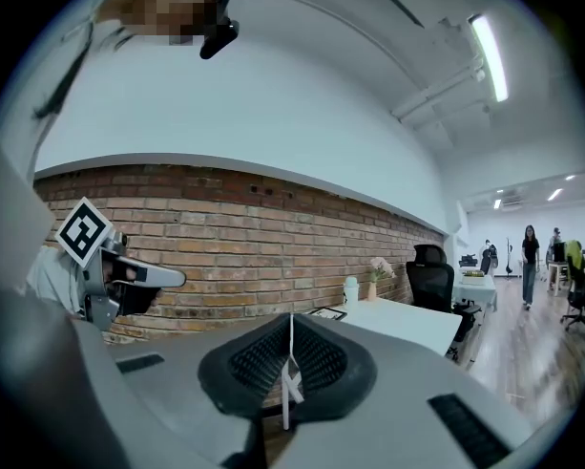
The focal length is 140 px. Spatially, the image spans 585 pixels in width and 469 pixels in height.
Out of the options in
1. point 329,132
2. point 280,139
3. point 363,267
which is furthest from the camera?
point 363,267

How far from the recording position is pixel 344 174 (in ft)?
2.42

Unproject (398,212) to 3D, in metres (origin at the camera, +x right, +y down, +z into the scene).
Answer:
(0.896, -0.192, 1.051)

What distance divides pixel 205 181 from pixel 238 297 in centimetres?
54.8

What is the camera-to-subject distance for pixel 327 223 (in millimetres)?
824

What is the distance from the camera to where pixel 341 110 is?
0.84 meters

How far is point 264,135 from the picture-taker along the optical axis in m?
0.58

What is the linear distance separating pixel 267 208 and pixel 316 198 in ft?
0.98

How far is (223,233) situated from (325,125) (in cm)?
83.5

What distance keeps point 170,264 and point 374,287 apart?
1.12 m

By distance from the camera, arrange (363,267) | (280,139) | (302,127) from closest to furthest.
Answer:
(280,139), (302,127), (363,267)

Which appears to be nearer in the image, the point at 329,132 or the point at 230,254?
the point at 230,254

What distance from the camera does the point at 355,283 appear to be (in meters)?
0.73

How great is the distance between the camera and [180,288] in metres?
0.49

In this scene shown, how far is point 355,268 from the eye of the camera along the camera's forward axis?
0.88m

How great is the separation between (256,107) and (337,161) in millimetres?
511

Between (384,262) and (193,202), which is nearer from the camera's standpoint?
(193,202)

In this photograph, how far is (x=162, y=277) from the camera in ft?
0.52

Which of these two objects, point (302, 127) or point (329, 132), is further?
point (329, 132)

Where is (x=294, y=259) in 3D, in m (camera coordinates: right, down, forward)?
(0.009, 0.125, 0.716)

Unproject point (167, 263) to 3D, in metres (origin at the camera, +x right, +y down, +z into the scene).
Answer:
(-0.522, 0.115, 0.485)

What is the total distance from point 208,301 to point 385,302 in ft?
3.27

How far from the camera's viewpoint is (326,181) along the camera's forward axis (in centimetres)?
68.4
